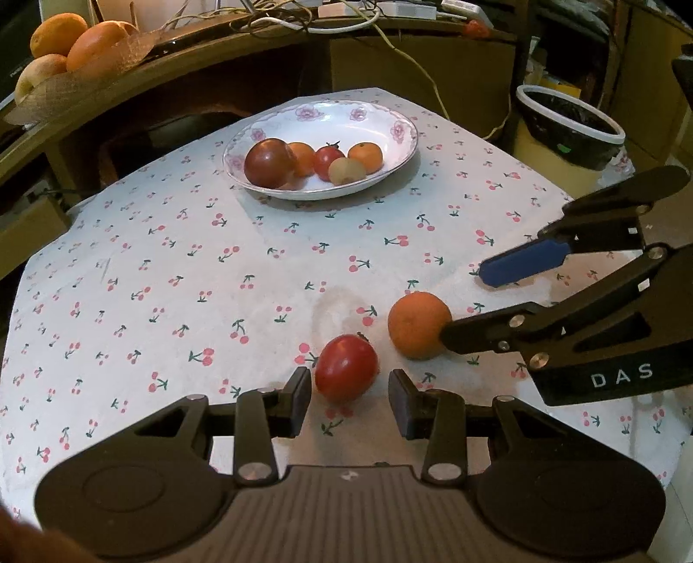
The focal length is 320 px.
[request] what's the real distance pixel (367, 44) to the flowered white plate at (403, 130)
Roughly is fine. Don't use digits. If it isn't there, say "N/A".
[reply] twenty-three centimetres
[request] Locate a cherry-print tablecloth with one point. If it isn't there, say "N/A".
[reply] (217, 282)
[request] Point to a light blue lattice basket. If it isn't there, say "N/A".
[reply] N/A
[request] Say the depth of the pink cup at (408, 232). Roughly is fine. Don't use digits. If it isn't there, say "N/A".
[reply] N/A
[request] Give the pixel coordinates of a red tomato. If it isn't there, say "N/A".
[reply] (345, 373)
